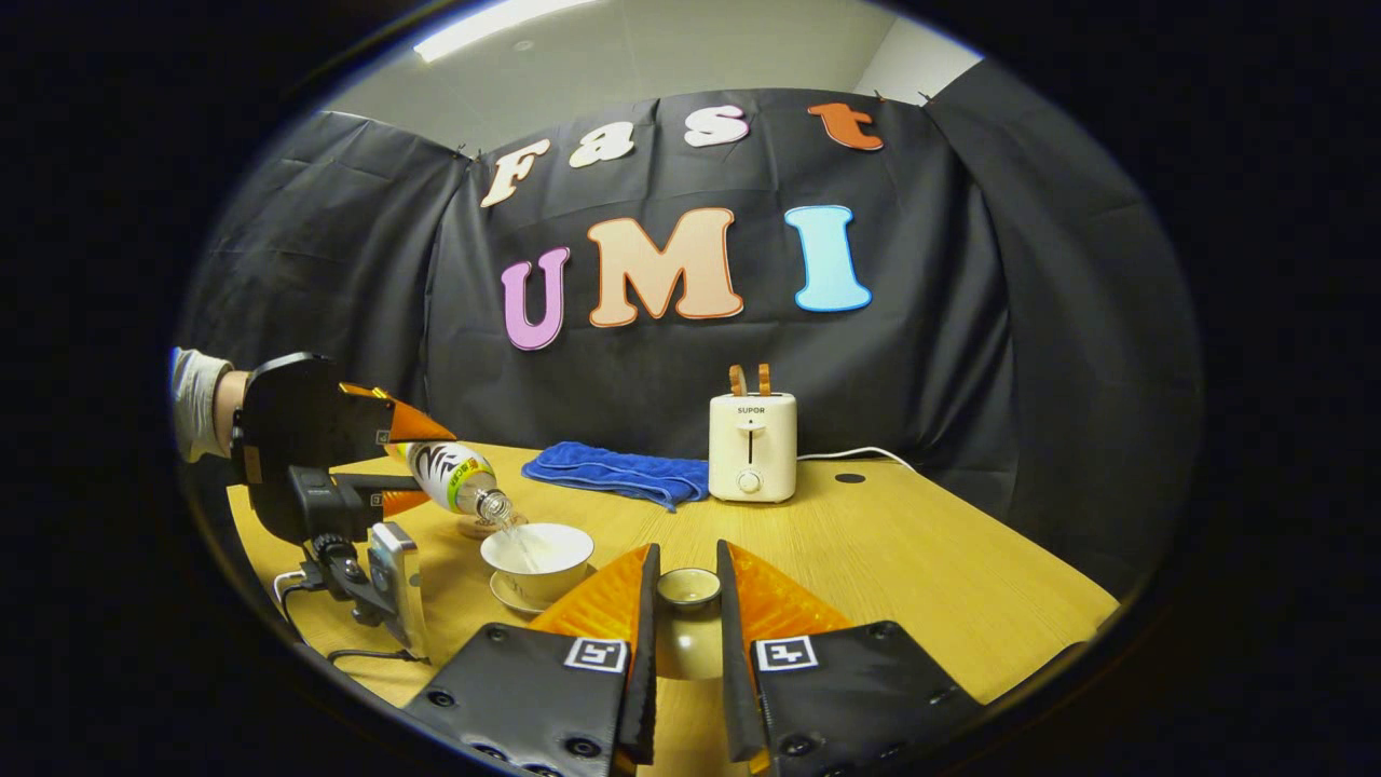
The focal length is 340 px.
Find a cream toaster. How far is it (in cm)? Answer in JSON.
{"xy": [752, 448], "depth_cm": 47.7}
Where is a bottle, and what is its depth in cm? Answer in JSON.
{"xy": [453, 475], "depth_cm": 19.4}
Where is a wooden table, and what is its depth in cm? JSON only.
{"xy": [917, 561], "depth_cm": 25.9}
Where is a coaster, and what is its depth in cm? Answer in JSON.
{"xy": [472, 528], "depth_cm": 33.9}
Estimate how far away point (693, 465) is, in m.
0.602
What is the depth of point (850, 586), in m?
0.243
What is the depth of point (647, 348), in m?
0.862
